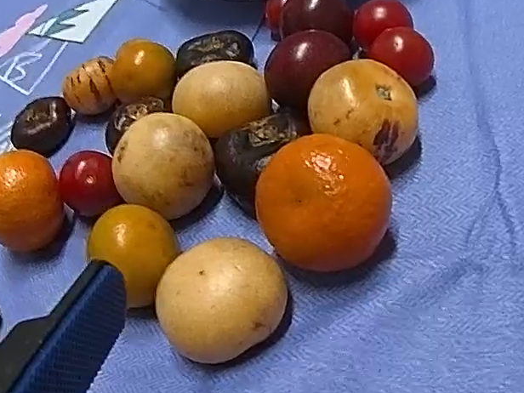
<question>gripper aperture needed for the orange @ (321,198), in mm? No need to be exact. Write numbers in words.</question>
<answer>Forty-four millimetres.</answer>
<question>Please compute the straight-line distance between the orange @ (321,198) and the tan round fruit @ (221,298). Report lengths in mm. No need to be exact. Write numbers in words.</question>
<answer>Forty-four millimetres.</answer>
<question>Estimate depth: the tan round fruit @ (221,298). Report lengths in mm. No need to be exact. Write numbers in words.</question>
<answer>One hundred forty-nine millimetres.</answer>
